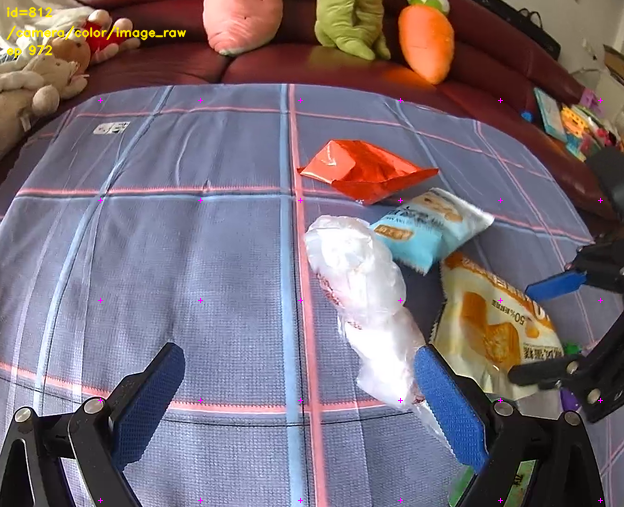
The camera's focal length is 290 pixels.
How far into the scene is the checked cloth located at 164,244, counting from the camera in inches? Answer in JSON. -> {"value_in": 7}
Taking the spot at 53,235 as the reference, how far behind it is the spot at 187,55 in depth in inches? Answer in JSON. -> {"value_in": 18}
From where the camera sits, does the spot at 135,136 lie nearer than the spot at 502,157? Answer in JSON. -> {"value": true}
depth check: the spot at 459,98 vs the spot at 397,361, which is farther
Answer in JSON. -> {"value": "spot at 459,98"}
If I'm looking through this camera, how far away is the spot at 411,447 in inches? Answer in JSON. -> {"value_in": 5}
